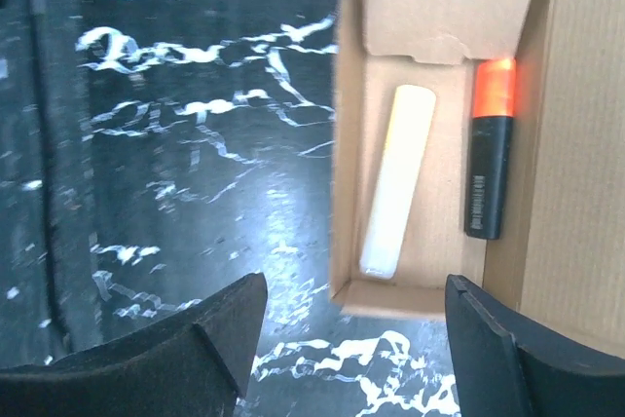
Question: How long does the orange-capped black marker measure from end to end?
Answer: 10.4 centimeters.

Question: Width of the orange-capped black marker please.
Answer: 2.3 centimeters.

